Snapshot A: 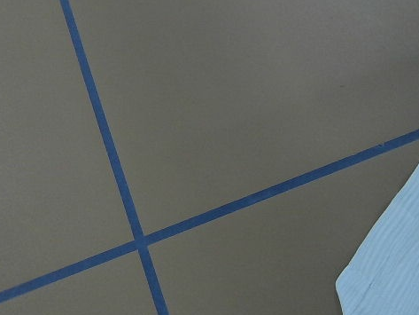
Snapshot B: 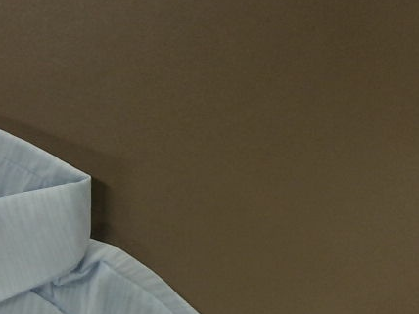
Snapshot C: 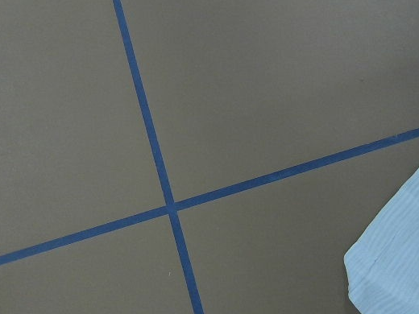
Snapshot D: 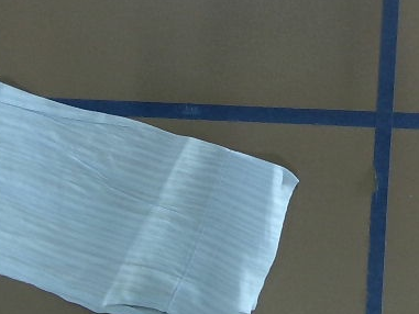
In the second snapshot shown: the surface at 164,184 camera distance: 0.233 m
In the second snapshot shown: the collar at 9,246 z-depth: 0.242 m
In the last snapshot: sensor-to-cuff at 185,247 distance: 0.323 m
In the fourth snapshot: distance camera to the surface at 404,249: 0.313 m
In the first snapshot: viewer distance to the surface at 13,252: 0.421 m
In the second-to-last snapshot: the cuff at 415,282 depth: 0.381 m
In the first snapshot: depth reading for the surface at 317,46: 0.460 m
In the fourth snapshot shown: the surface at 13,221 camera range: 0.335 m
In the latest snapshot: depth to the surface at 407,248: 0.312 m
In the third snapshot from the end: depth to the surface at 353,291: 0.233 m
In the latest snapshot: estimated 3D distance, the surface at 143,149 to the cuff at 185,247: 0.068 m
